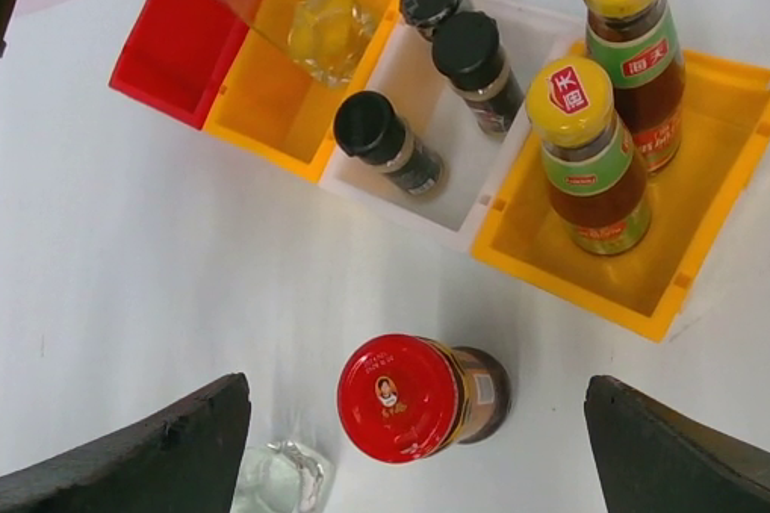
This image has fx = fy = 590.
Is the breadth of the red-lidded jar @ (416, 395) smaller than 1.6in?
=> Nope
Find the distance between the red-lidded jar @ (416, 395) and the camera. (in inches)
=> 11.6in
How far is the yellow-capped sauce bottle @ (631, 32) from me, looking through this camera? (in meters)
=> 0.245m
